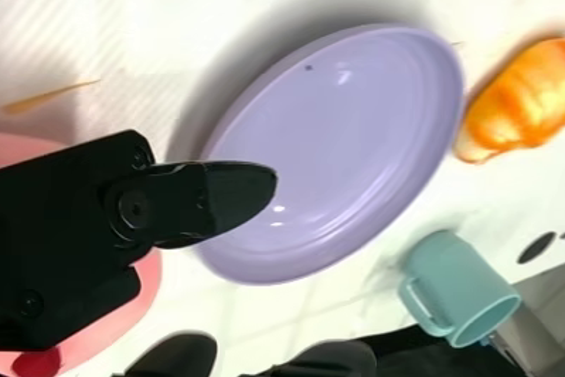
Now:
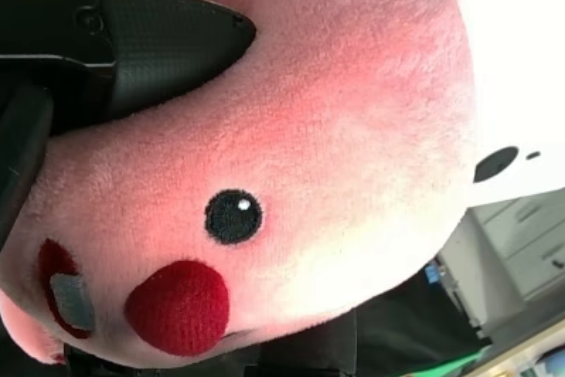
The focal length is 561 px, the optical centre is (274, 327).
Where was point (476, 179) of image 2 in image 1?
[520, 260]
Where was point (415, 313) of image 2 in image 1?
[478, 375]
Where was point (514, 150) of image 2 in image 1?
[552, 234]
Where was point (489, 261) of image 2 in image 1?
[523, 317]
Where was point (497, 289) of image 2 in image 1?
[534, 341]
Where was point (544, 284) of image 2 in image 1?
out of view
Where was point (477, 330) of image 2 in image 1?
out of view
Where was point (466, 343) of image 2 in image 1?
out of view
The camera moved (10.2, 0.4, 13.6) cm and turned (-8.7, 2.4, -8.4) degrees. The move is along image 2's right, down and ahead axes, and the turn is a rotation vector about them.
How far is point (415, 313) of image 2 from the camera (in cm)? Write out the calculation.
In image 1: (478, 375)
Lens distortion: small
Corrected for the turn = (478, 375) rotated by (8.7, -2.4, 8.4) degrees = (448, 317)
Parallax in x = 448 - 415 = 33 px
Pixels from centre = 448 - 274 = 174 px
Depth = (focal length * move right - pixels from centre * move ahead) / parallax = (561 * 10.2 - 174 * 13.6) / 33 = (5722.2 - 2366.4) / 33 = 3355.8 / 33 = 101.7 cm
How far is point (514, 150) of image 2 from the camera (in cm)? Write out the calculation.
In image 1: (552, 234)
Lens distortion: small
Corrected for the turn = (552, 234) rotated by (8.7, -2.4, 8.4) degrees = (548, 188)
Parallax in y = 188 - 150 = 38 px
Pixels from centre = 188 - 327 = -139 px
Depth = (focal length * move down - pixels from centre * move ahead) / parallax = (561 * 0.4 - (-139) * 13.6) / 38 = (224.4 - (-1890.4)) / 38 = 2114.8 / 38 = 55.7 cm
